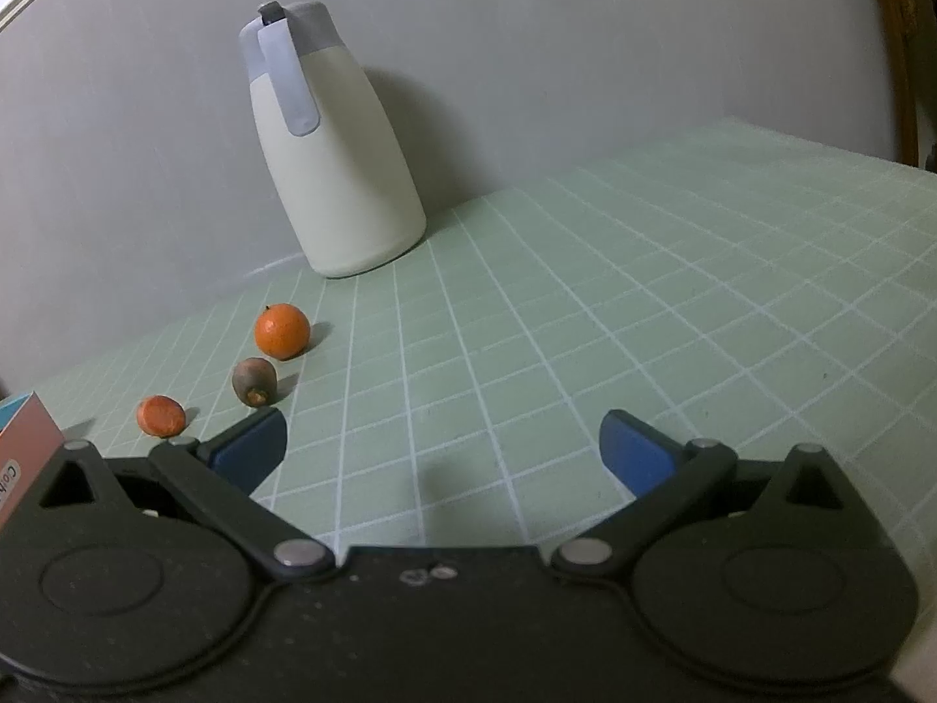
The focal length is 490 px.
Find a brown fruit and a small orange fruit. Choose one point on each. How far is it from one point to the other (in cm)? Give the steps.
Brown fruit: at (161, 415), depth: about 28.8 cm
Small orange fruit: at (280, 330), depth: about 33.0 cm
Difference across the image: about 9.9 cm
Depth difference = 33.0 - 28.8 = 4.2 cm
Straight-line distance = sqrt(difference across the image^2 + depth difference^2) = sqrt(9.9^2 + 4.2^2) = 10.8 cm
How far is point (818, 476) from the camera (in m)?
0.066
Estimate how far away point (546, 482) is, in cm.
17.0
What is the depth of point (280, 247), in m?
0.570
